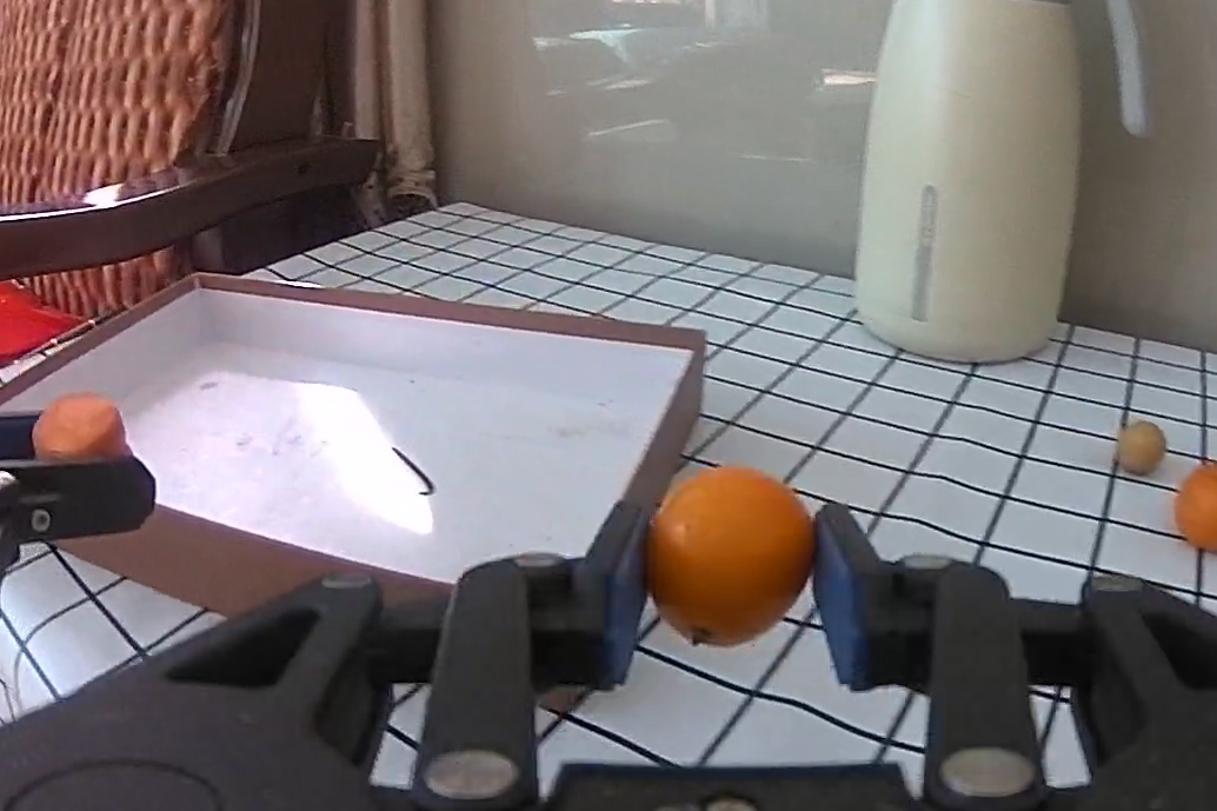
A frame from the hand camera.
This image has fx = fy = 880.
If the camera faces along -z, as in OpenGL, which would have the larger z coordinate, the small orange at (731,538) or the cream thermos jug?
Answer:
the small orange
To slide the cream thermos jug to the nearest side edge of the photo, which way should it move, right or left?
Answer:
right
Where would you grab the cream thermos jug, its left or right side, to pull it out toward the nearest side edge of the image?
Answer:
right
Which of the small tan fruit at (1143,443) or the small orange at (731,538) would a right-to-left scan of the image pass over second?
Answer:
the small orange
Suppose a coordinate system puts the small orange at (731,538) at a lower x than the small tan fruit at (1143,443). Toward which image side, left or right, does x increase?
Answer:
right
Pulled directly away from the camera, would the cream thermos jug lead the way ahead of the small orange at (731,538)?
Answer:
yes
